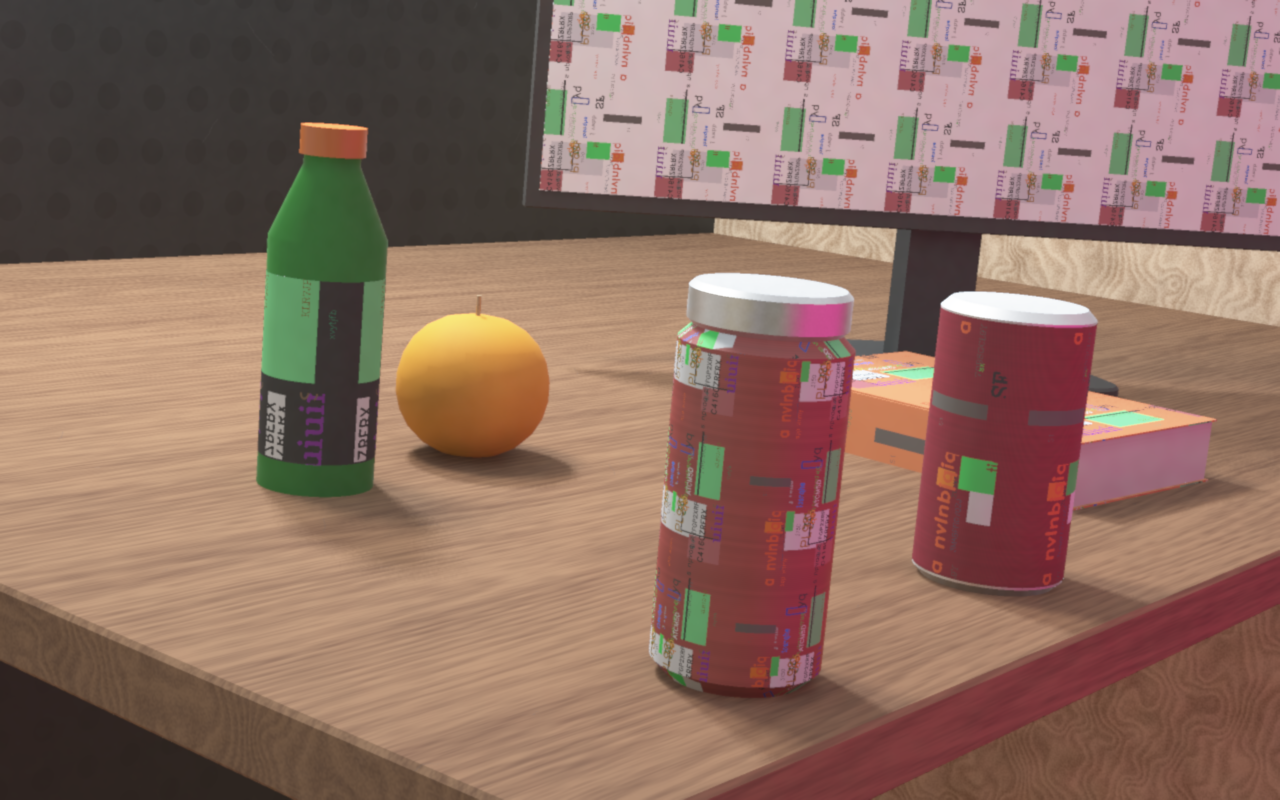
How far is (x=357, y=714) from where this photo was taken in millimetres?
607

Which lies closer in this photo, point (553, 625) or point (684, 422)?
point (684, 422)

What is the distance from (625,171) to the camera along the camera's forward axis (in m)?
1.26

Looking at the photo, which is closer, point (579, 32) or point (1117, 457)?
point (1117, 457)

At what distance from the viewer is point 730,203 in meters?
1.28

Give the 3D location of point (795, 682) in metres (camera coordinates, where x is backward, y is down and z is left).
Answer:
(-0.653, 0.097, -0.054)

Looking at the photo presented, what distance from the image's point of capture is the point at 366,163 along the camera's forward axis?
1.77 m

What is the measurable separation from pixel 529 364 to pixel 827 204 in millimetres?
410

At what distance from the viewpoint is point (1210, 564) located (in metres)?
0.89

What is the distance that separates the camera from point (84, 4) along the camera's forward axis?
1.51 meters

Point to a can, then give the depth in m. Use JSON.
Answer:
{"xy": [1003, 442], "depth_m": 0.790}

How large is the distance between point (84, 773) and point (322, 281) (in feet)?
3.10

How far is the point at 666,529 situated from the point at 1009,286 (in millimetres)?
1341

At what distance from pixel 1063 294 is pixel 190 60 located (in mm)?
881

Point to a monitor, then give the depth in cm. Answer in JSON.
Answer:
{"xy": [917, 124], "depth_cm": 130.6}

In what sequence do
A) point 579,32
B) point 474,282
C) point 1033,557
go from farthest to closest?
1. point 474,282
2. point 579,32
3. point 1033,557

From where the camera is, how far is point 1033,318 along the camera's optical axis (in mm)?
781

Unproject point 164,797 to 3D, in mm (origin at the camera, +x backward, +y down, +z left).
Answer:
(-1724, 361, 432)

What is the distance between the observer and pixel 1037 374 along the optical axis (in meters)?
0.78
